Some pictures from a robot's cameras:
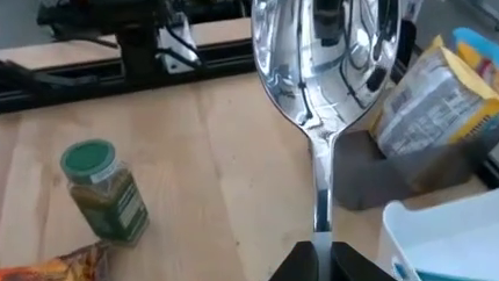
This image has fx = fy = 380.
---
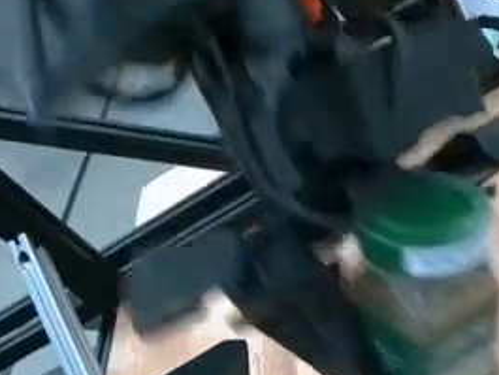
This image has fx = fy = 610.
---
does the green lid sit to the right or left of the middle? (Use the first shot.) left
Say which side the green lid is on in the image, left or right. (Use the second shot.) right
